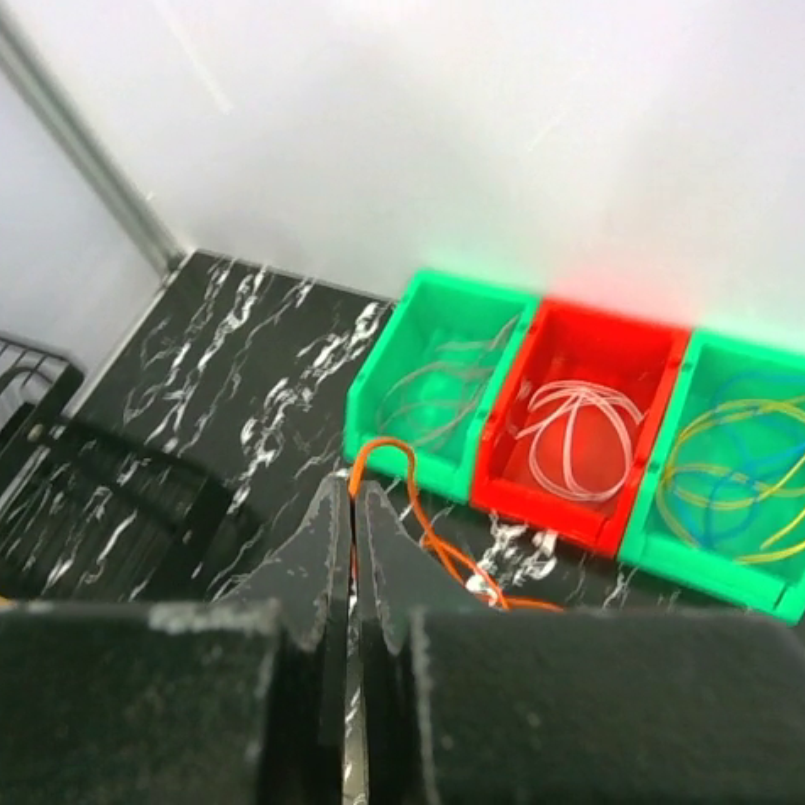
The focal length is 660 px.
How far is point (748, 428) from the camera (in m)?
0.538
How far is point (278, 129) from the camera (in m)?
0.551
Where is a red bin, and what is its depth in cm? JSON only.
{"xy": [658, 357], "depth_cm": 54.6}
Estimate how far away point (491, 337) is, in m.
0.628
